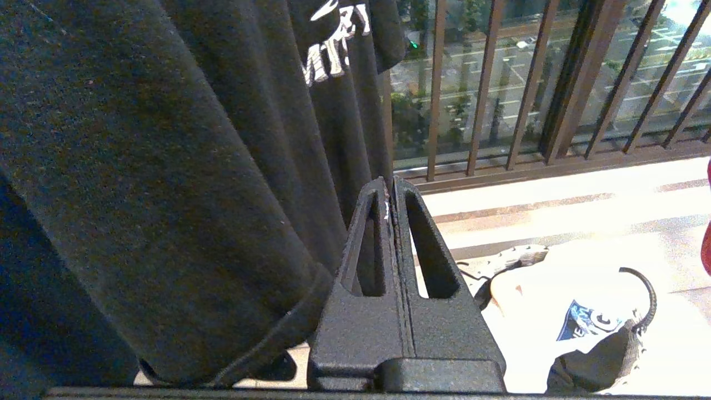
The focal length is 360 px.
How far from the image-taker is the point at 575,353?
755 mm

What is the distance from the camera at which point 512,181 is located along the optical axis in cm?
114.7

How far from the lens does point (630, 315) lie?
771mm

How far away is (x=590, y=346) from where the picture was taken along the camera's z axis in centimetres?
75.8

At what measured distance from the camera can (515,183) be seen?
1.147 metres

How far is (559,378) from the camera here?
0.736 metres
